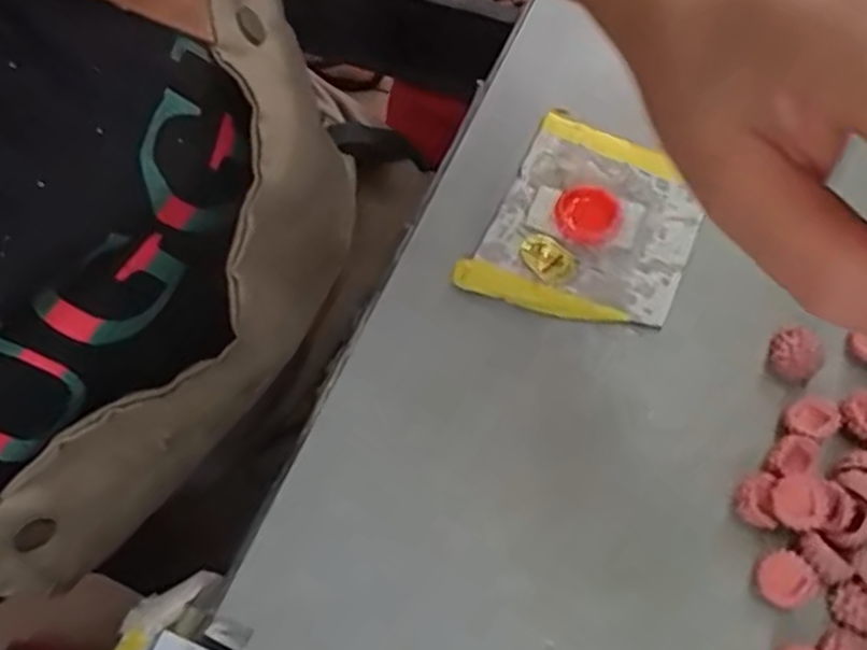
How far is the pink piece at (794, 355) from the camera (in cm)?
31.2
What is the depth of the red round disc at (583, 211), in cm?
35.0
